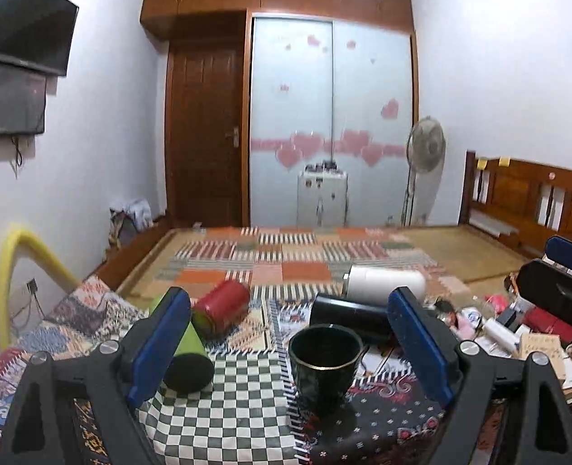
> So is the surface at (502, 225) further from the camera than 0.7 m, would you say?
Yes
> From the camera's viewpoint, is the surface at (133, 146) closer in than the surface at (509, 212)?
No
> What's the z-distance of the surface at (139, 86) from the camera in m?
2.06 m
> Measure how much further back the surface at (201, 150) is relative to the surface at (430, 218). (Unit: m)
0.58 m
